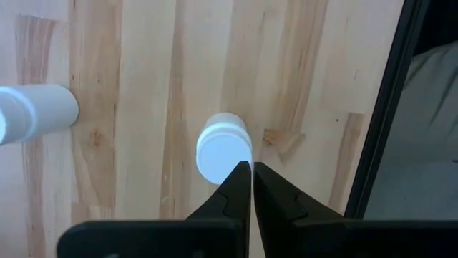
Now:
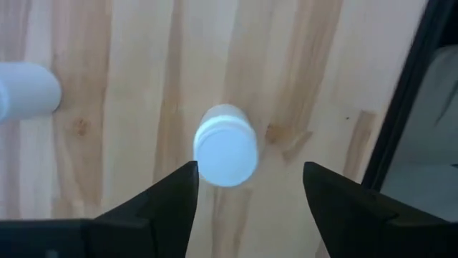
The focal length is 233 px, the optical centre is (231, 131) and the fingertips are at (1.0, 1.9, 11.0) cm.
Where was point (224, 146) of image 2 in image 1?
[222, 150]
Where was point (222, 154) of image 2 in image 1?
[220, 156]
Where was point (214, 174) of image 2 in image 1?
[213, 174]
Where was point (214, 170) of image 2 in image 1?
[213, 171]
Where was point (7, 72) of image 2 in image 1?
[32, 94]
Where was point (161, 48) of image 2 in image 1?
[165, 65]
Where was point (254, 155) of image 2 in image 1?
[249, 157]
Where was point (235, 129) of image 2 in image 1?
[231, 134]
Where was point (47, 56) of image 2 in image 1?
[66, 77]
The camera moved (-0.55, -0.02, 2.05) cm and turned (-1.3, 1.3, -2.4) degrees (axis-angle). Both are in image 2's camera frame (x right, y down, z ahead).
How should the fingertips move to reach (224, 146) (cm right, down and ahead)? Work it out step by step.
Match in image 1: (222, 150)
Lens distortion: small
Without the rotation = (222, 150) rotated by (1.3, -1.3, 2.4) degrees = (216, 144)
Parallax in x = 216 − 224 = -8 px, too small to triangulate
Estimated depth ≈ 13.0 cm
Right of the camera = (x − centre x) × depth ÷ focal length = (224 − 231) × 13.0 ÷ 233 = -0.4 cm
Down from the camera = (y − centre y) × depth ÷ focal length = (146 − 131) × 13.0 ÷ 233 = 0.8 cm
Offset = (right, down, depth) − fingertips = (-0.4, 0.8, 13.0) − (1.0, 1.9, 11.0) = (-1.4, -1.1, 2.0) cm
Between the fingers? no
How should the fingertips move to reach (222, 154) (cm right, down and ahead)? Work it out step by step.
Match in image 1: (220, 156)
Lens distortion: small
Without the rotation = (220, 156) rotated by (1.3, -1.3, 2.4) degrees = (214, 150)
Parallax in x = 214 − 222 = -8 px, too small to triangulate
Estimated depth ≈ 13.1 cm
Right of the camera = (x − centre x) × depth ÷ focal length = (222 − 231) × 13.1 ÷ 233 = -0.5 cm
Down from the camera = (y − centre y) × depth ÷ focal length = (154 − 131) × 13.1 ÷ 233 = 1.3 cm
Offset = (right, down, depth) − fingertips = (-0.5, 1.3, 13.1) − (1.0, 1.9, 11.0) = (-1.5, -0.6, 2.1) cm
Between the fingers? no
